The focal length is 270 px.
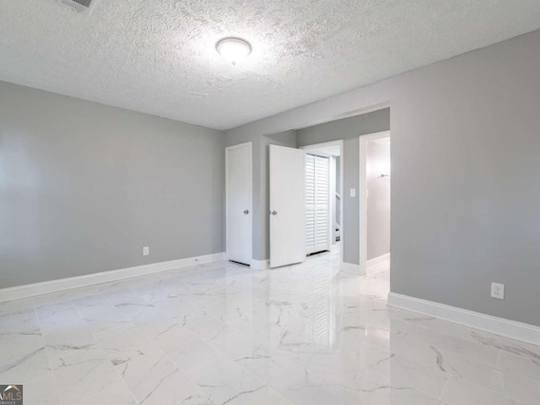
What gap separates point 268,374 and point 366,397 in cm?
59

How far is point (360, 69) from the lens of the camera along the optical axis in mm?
2621

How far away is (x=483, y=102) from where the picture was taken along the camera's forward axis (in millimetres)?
2297

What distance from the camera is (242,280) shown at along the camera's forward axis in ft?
12.1

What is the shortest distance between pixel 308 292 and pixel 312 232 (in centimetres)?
231

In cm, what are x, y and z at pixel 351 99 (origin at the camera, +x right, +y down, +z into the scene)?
(94, -120, 310)

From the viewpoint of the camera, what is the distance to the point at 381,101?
2868 mm

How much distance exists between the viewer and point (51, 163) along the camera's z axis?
10.3 ft

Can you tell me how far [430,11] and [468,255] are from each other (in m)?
1.96

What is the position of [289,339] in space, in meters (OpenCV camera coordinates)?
(0.16, 1.09, 2.12)

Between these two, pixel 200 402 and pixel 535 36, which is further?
pixel 535 36

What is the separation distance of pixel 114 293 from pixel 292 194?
9.57 ft

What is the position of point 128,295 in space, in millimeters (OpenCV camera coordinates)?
(-1643, 1079, 3062)

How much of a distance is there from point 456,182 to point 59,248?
439cm

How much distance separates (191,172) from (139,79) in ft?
6.06

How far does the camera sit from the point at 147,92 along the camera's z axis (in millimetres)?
3175

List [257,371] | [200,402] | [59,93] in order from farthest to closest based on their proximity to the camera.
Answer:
[59,93], [257,371], [200,402]

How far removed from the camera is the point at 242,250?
181 inches

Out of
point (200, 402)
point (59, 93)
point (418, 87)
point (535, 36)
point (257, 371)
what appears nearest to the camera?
point (200, 402)

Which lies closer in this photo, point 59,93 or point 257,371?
point 257,371

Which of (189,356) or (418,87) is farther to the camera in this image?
(418,87)

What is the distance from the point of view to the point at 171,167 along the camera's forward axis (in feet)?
13.9

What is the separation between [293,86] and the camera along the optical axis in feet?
9.89
